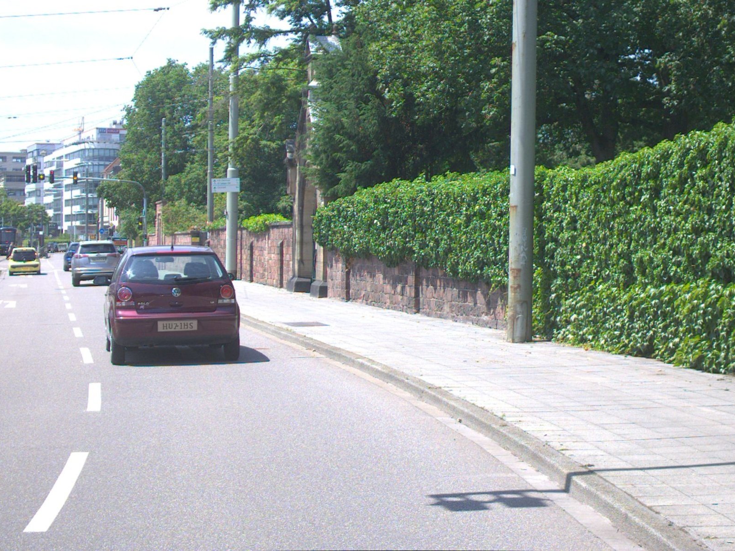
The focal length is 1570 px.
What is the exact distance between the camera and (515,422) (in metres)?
12.3

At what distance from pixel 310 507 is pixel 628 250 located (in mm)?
10081

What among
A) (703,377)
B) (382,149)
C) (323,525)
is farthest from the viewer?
(382,149)

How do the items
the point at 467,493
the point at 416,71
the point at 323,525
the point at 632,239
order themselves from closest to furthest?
1. the point at 323,525
2. the point at 467,493
3. the point at 632,239
4. the point at 416,71

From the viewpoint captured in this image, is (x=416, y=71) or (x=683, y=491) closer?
(x=683, y=491)

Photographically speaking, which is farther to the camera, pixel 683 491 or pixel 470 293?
pixel 470 293

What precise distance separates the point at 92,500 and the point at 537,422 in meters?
4.14

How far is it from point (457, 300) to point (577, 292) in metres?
7.02

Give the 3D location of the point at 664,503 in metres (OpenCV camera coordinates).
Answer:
(1.61, 1.23, 8.52)

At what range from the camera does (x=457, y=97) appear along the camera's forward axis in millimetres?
32134

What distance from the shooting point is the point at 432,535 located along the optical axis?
8263 mm

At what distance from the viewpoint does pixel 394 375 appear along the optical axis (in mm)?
16766

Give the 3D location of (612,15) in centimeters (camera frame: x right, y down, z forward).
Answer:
(524, -553, 3361)

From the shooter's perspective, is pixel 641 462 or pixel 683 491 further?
pixel 641 462

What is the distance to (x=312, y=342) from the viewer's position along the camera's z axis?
22588 millimetres

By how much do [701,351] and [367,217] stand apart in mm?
18243

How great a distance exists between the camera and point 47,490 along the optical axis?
971cm

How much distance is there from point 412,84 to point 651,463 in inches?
976

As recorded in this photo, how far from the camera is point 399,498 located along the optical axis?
9.29 meters

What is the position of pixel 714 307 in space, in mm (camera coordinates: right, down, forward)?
(3473, 324, 15711)

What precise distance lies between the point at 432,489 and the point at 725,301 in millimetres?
6789

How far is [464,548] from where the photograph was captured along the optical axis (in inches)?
306

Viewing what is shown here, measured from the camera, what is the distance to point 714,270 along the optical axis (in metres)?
15.9
